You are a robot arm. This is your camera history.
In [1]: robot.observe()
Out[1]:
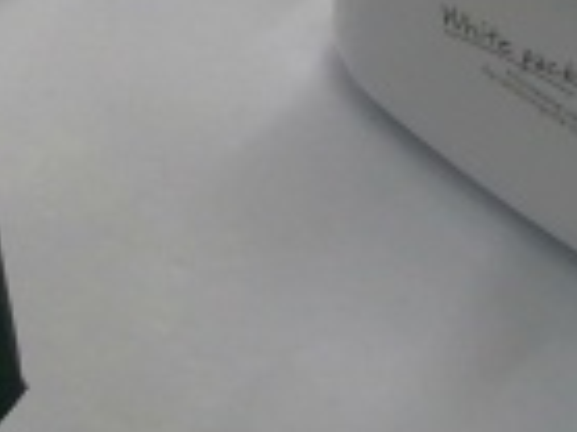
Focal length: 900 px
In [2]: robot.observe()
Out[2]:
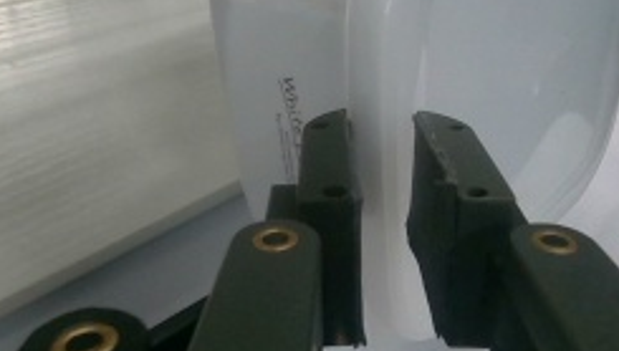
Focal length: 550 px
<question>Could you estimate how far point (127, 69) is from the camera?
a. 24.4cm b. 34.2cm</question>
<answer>a</answer>
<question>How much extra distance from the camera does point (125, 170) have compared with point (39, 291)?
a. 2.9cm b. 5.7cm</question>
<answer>a</answer>
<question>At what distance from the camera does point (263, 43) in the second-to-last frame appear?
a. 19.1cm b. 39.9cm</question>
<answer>a</answer>
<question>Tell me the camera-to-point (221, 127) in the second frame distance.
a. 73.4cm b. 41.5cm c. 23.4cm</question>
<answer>c</answer>
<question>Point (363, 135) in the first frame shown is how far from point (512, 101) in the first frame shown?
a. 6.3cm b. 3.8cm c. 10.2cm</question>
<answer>b</answer>
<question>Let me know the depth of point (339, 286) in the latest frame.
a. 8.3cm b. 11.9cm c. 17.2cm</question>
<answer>a</answer>
